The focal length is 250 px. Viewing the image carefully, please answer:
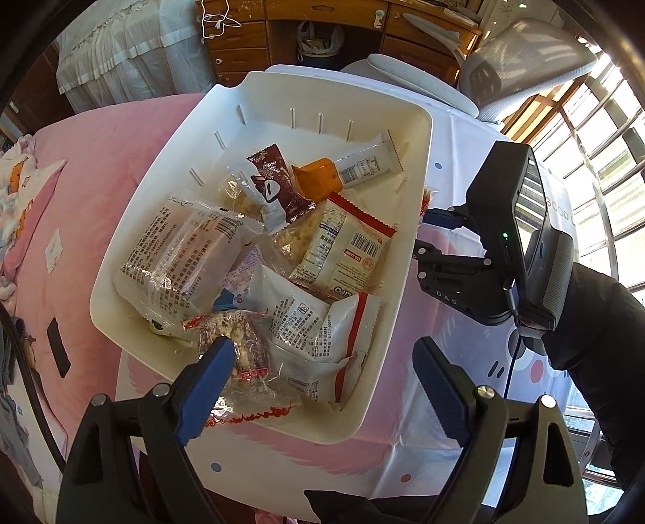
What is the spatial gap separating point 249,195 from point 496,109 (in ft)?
1.830

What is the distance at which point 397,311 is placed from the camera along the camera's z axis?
15.4cm

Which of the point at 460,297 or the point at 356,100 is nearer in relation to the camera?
the point at 460,297

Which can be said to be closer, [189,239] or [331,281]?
[189,239]

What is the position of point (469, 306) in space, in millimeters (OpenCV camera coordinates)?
(108, 24, 157)

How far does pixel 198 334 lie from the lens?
15.2 centimetres

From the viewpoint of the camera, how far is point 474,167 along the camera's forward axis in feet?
0.970

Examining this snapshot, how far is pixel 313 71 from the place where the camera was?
33.8 centimetres

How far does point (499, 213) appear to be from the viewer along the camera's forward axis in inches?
3.96

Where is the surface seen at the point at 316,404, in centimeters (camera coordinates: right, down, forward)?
(-0.3, 10.1, 17.4)

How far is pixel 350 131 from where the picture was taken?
0.274m

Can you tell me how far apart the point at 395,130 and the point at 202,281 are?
0.851 ft

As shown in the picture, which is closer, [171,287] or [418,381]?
[171,287]

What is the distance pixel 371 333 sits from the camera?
174mm

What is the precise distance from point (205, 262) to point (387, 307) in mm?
138

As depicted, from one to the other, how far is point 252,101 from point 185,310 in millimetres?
271

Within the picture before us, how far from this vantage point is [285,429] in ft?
0.452
